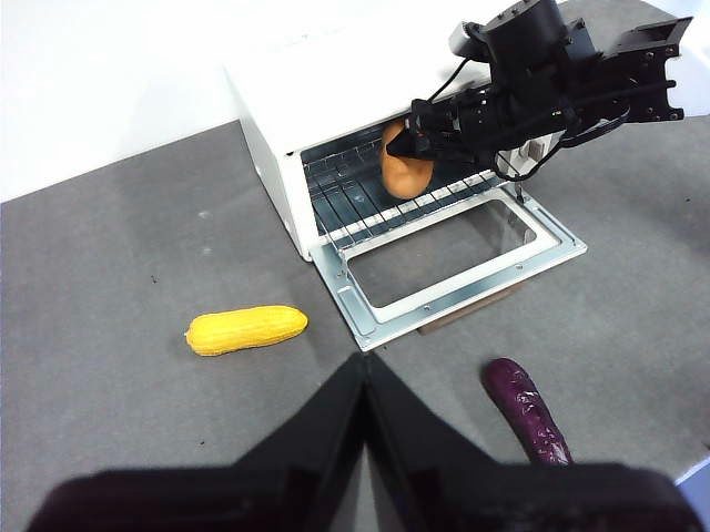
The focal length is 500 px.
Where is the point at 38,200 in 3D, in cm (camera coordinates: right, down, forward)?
(-50.2, -10.3, 78.2)

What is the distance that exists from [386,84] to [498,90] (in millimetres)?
131

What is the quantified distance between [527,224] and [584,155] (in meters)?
0.21

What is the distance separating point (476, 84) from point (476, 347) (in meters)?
0.28

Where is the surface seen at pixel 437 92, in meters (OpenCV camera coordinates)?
(0.075, -0.176, 0.510)

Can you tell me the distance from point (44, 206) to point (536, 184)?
2.401 feet

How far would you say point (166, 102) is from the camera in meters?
0.80

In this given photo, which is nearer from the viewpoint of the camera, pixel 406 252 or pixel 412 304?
pixel 412 304

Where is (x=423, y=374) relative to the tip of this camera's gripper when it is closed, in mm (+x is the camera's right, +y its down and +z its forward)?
(65, 88, 430)

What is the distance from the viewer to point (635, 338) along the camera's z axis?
0.56 meters

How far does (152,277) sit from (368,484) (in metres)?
0.39

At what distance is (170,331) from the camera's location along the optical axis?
61.4 cm

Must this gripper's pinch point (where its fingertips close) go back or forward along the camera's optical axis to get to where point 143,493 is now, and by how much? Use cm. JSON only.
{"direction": "back", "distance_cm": 7.0}

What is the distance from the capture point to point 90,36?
0.68 m

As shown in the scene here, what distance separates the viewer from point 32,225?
0.75 m

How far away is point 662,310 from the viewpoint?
1.890 feet

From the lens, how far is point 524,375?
51.1cm

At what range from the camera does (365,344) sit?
523 mm

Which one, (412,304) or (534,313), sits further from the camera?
(534,313)

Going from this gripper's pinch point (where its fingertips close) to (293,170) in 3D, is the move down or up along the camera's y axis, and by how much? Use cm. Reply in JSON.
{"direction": "up", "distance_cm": 12.8}

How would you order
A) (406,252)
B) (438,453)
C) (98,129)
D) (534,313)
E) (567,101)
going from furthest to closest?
1. (98,129)
2. (406,252)
3. (534,313)
4. (567,101)
5. (438,453)

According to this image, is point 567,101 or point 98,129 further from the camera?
point 98,129

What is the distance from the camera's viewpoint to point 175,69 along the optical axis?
30.05 inches

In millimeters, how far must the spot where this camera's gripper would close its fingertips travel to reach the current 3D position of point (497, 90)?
400

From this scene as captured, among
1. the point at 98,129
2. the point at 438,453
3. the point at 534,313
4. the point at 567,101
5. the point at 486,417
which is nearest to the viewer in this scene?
the point at 438,453

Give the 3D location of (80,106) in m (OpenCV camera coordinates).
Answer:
(-0.412, -0.233, 0.737)

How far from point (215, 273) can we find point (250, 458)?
611mm
